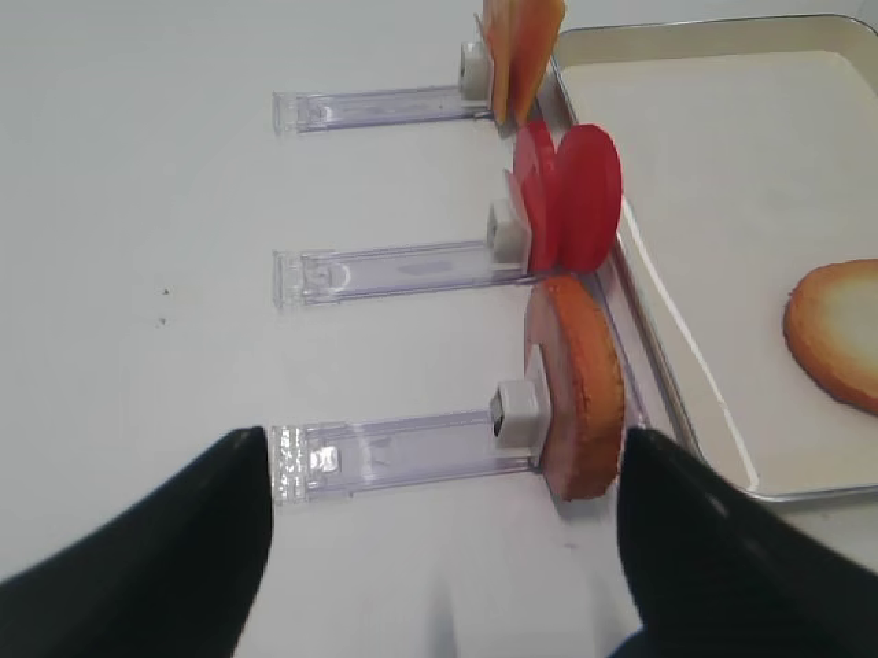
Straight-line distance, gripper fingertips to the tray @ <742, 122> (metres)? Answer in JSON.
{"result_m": 0.44}
